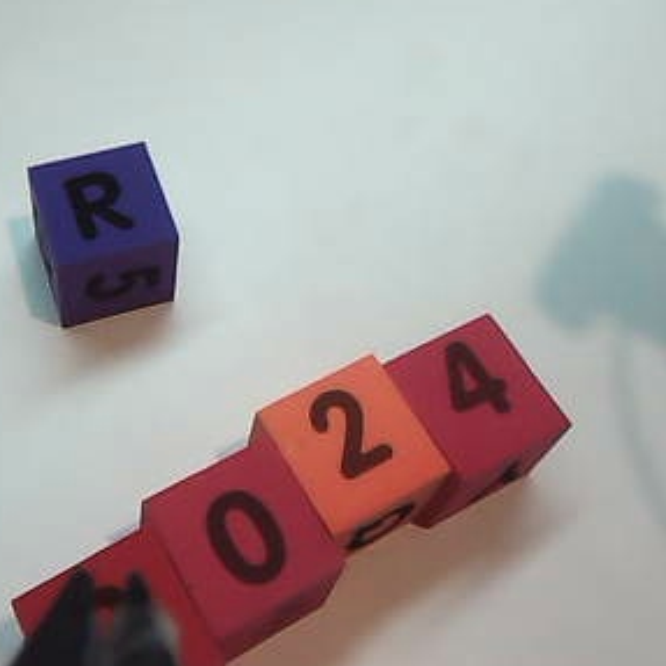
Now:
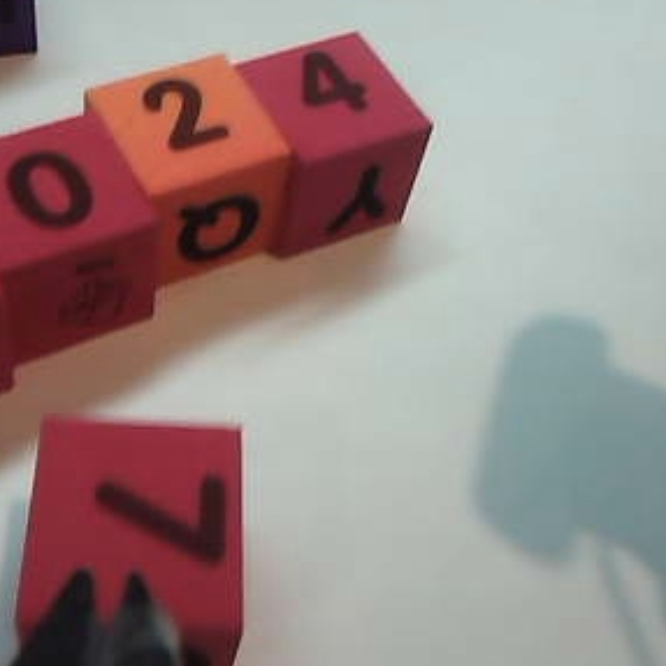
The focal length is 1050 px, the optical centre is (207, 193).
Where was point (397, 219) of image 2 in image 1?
[526, 474]
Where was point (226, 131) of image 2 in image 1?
[389, 450]
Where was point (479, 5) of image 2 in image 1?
[572, 208]
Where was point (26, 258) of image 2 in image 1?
[239, 622]
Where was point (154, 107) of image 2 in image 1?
[321, 427]
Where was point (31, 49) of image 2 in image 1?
[169, 299]
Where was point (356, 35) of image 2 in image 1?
[488, 317]
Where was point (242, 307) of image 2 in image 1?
[399, 584]
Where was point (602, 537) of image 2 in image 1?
out of view
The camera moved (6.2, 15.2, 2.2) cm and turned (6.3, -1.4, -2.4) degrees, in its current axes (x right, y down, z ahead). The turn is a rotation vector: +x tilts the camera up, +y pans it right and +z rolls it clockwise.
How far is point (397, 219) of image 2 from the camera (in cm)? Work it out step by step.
Match in image 1: (526, 474)
Lens distortion: small
Without the rotation = (526, 474) rotated by (-6.3, 1.4, 2.4) degrees = (552, 619)
Shift in y = 619 - 219 = 400 px
Pixels from centre = 619 - 193 = 426 px
Depth = (focal length * move down - pixels from centre * move ahead) / shift = (1050 * 15.2 - 426 * 2.2) / 400 = (15960 - 937.2) / 400 = 15022.8 / 400 = 37.6 cm
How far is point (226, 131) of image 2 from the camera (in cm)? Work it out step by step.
Match in image 1: (389, 450)
Lens distortion: small
Without the rotation = (389, 450) rotated by (-6.3, 1.4, 2.4) degrees = (408, 586)
Shift in y = 586 - 131 = 455 px
Pixels from centre = 586 - 193 = 393 px
Depth = (focal length * move down - pixels from centre * move ahead) / shift = (1050 * 15.2 - 393 * 2.2) / 455 = (15960 - 864.6) / 455 = 15095.4 / 455 = 33.2 cm
